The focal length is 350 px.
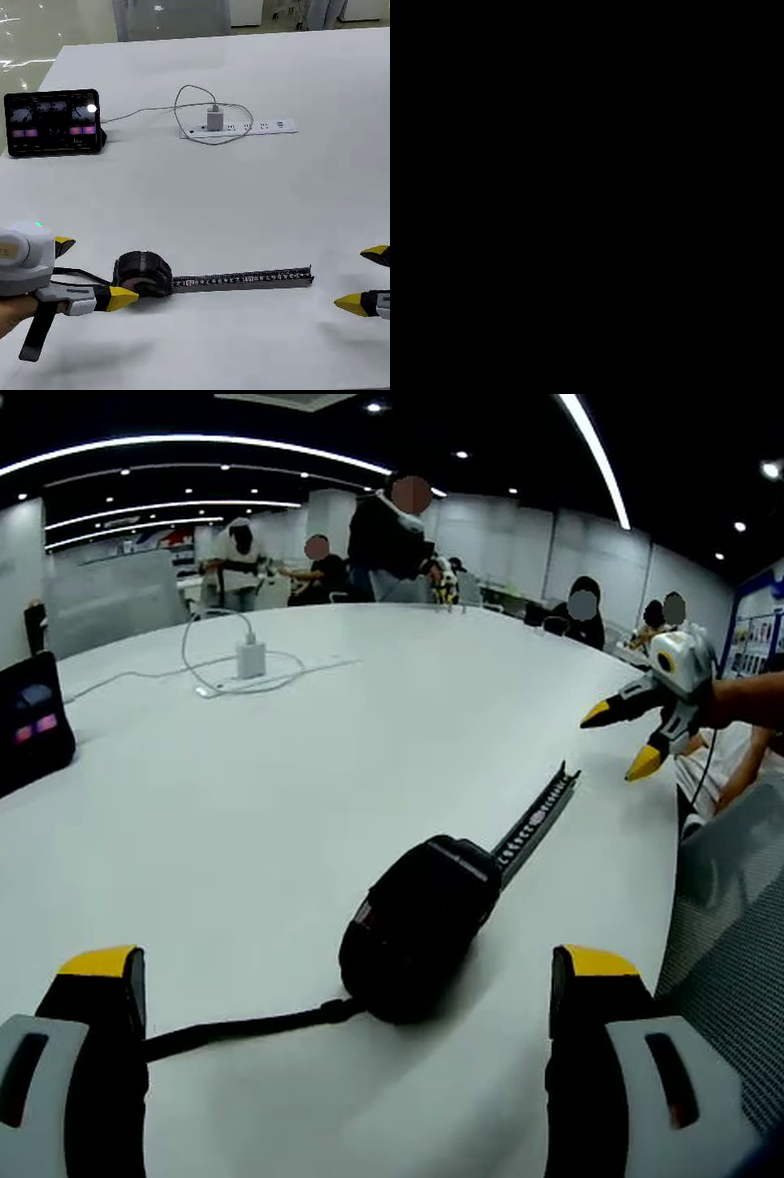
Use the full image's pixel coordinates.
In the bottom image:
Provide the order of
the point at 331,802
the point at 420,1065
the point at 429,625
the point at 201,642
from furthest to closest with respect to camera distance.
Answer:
the point at 429,625 > the point at 201,642 > the point at 331,802 > the point at 420,1065

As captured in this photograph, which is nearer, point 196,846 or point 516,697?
point 196,846

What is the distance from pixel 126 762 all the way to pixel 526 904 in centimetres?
40.4

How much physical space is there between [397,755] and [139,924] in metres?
0.29

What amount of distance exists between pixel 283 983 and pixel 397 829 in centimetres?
15.3

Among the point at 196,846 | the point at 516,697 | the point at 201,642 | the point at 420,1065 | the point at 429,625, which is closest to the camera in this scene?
the point at 420,1065

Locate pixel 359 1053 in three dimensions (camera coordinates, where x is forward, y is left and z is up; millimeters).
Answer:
(141, 13, -135)

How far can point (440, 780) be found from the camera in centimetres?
34.9

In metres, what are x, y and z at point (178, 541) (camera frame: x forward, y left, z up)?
(4.265, 3.635, 4.372)

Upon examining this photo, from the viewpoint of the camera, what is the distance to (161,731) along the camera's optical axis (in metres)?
0.36

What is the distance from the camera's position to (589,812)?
13.50 inches

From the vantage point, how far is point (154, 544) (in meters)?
4.03

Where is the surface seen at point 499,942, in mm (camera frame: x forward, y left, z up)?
(213, -73, -104)

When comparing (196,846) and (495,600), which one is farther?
(495,600)

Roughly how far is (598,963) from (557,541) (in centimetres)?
621.3

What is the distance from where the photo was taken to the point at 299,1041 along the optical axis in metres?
0.14

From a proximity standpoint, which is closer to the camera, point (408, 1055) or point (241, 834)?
point (408, 1055)

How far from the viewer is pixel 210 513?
418.8 cm

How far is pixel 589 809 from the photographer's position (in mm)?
349

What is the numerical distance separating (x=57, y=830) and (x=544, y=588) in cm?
615.1

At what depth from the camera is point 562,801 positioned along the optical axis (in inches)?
13.09

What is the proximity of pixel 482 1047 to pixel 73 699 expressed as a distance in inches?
27.99

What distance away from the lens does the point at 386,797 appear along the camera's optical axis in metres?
0.32
